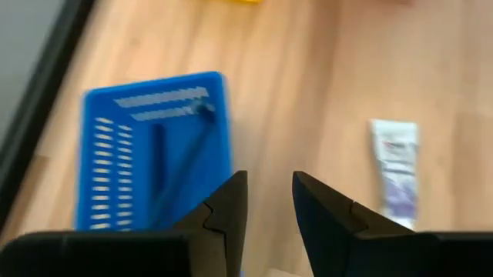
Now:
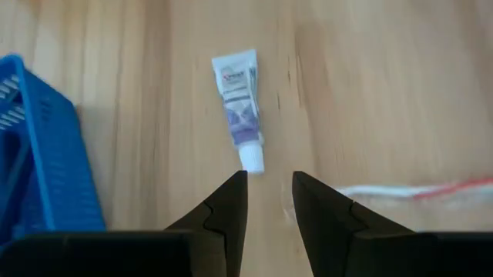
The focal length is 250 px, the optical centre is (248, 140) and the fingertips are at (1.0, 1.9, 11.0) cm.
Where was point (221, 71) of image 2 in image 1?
[381, 136]
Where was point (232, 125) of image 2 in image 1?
[390, 196]
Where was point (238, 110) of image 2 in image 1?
[398, 183]
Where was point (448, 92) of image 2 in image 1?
out of view
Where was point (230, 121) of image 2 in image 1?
[389, 192]
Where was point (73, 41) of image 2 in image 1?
[231, 50]
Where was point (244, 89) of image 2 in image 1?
[406, 164]
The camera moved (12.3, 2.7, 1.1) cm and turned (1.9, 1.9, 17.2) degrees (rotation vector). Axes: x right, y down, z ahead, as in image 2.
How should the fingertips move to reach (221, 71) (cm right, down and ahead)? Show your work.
Same point in image 1: (381, 136)
Lens distortion: small
Corrected for the turn = (381, 136) rotated by (-1.9, -1.9, -17.2) degrees = (365, 107)
Shift in x = 365 - 221 = 144 px
Pixels from centre = 365 - 248 = 117 px
Depth = (focal length × move right - pixels from centre × move ahead) / shift = (250 × 12.3 - 117 × 1.1) / 144 = (3075 - 128.7) / 144 = 2946.3 / 144 = 20.5 cm
Right of the camera = (x - centre x) × depth / focal length = (221 - 248) × 20.5 / 250 = -2.2 cm
Down from the camera = (y - centre y) × depth / focal length = (71 - 140) × 20.5 / 250 = -5.7 cm
From the fingertips = (right, down, depth) - fingertips = (-2.2, -5.7, 20.5) - (1.0, 1.9, 11.0) = (-3.2, -7.6, 9.5) cm
Between the fingers? no
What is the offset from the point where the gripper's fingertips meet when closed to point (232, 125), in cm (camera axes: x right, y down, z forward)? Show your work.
Same point in image 1: (390, 196)
Lens distortion: small
Corrected for the turn = (390, 196) rotated by (-1.9, -1.9, -17.2) degrees = (391, 161)
Shift in x = 391 - 232 = 159 px
Pixels from centre = 391 - 248 = 143 px
Depth = (focal length × move right - pixels from centre × move ahead) / shift = (250 × 12.3 - 143 × 1.1) / 159 = (3075 - 157.3) / 159 = 2917.7 / 159 = 18.4 cm
Right of the camera = (x - centre x) × depth / focal length = (232 - 248) × 18.4 / 250 = -1.2 cm
Down from the camera = (y - centre y) × depth / focal length = (125 - 140) × 18.4 / 250 = -1.1 cm
From the fingertips = (right, down, depth) - fingertips = (-1.2, -1.1, 18.4) - (1.0, 1.9, 11.0) = (-2.2, -3.0, 7.4) cm
Between the fingers? no
